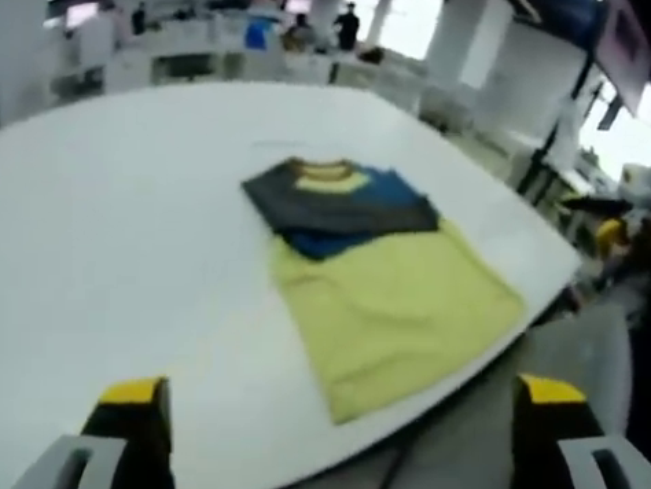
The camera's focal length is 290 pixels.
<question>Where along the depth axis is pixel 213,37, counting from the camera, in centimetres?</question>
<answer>~180.4 centimetres</answer>
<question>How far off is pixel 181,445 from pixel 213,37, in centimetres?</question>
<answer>~258.1 centimetres</answer>
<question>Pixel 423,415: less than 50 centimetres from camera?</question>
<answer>Yes</answer>
